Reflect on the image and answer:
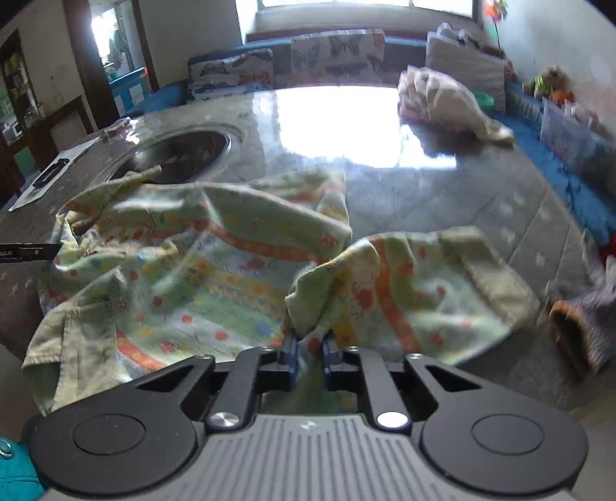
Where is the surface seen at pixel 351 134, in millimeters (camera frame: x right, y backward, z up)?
(64, -383, 193)

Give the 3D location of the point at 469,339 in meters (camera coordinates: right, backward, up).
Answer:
(0.095, -0.145, -0.042)

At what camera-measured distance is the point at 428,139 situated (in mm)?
369

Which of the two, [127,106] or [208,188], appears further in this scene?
[127,106]

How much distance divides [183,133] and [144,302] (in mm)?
400

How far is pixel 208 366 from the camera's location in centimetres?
7.9

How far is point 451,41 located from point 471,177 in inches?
72.21

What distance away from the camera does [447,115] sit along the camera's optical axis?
1.184 ft

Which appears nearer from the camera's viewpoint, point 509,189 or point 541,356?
point 541,356

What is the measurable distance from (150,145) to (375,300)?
1.702ft

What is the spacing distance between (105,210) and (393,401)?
37.0 centimetres

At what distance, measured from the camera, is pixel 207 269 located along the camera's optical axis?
22.2cm

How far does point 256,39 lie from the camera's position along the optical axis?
1639 mm

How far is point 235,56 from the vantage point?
147.4cm

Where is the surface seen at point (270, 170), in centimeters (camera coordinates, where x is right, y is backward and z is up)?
(-4.5, -32.7, 11.5)

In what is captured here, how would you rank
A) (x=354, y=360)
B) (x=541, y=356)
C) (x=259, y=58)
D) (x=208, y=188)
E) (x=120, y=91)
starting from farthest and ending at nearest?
(x=120, y=91) → (x=259, y=58) → (x=208, y=188) → (x=541, y=356) → (x=354, y=360)

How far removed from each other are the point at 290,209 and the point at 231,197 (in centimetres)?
6.3

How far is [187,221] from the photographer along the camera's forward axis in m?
0.26

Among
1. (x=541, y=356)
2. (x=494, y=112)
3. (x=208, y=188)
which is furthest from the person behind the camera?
(x=494, y=112)

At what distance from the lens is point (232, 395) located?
6.5 centimetres

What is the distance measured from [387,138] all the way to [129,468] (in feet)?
1.40

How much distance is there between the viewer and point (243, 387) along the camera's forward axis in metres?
0.07
